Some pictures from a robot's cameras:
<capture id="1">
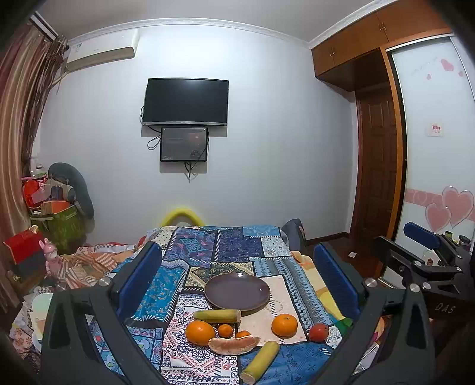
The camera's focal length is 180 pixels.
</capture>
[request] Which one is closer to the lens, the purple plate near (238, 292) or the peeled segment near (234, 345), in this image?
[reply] The peeled segment is closer.
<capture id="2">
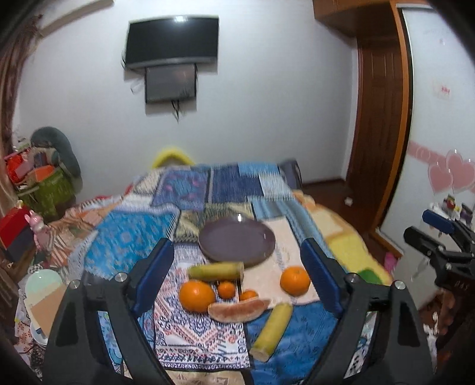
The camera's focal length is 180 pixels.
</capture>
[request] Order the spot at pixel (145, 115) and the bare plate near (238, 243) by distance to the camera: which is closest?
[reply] Pretty sure it's the bare plate near (238, 243).
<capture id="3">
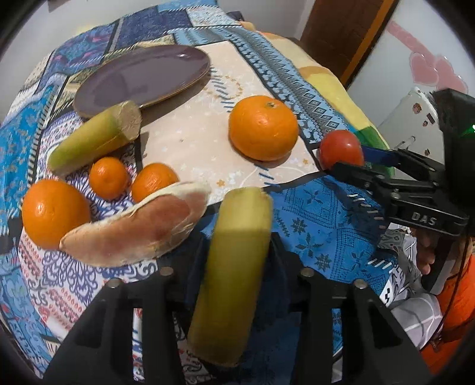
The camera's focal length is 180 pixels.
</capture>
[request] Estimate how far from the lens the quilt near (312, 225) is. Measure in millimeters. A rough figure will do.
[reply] Roughly 138 mm.
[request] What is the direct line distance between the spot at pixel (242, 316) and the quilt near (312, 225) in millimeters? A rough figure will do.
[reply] Just about 91 mm.
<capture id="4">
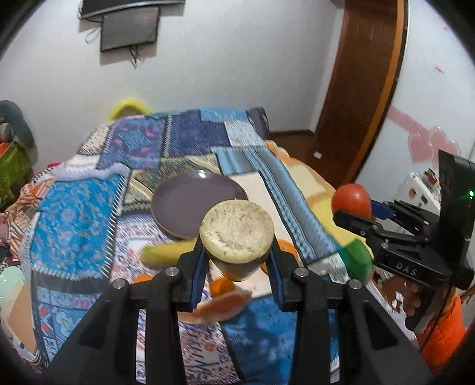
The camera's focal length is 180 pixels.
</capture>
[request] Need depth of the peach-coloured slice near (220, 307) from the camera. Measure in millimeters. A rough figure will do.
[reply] It's roughly 193 mm from the lens.
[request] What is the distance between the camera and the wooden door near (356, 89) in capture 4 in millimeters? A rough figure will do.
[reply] The wooden door near (356, 89) in capture 4 sits about 1422 mm away.
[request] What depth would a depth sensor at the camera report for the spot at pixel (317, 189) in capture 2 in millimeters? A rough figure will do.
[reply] The spot at pixel (317, 189) in capture 2 sits about 2045 mm away.
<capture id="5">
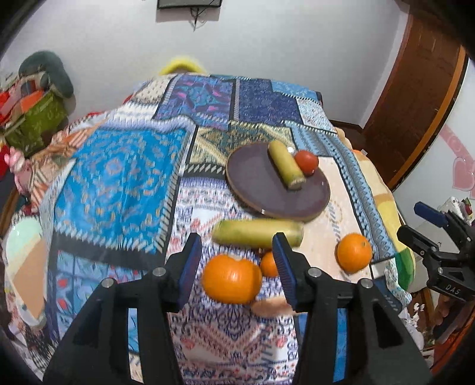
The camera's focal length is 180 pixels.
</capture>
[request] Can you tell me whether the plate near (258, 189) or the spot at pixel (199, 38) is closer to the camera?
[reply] Closer: the plate near (258, 189)
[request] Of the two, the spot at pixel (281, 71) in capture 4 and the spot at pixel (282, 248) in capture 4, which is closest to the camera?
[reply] The spot at pixel (282, 248) in capture 4 is closer to the camera.
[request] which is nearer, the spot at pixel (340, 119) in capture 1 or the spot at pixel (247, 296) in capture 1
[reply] That's the spot at pixel (247, 296) in capture 1.
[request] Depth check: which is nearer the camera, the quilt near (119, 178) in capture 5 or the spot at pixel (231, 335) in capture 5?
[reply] I'd say the spot at pixel (231, 335) in capture 5.
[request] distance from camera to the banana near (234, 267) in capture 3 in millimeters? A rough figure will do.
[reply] 89 mm or so.
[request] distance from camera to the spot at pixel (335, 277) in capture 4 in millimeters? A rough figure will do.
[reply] Approximately 278 mm.
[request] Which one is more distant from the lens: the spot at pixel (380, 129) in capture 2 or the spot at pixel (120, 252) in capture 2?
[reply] The spot at pixel (380, 129) in capture 2 sits farther back.
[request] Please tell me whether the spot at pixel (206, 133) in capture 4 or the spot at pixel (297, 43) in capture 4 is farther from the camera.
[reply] the spot at pixel (297, 43) in capture 4
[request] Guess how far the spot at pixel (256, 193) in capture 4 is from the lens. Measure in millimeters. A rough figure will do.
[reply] The depth is 416 mm.
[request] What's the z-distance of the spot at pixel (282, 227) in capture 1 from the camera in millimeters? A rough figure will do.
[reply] 1778 mm.
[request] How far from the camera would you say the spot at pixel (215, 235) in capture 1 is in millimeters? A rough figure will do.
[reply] Depth: 862 mm.
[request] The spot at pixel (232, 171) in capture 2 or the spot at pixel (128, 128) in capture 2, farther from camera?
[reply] The farther one is the spot at pixel (128, 128) in capture 2.
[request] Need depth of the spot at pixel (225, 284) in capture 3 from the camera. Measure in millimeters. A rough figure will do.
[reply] Maybe 85 mm.
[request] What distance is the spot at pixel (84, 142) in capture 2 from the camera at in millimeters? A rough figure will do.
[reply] It's roughly 1076 mm from the lens.
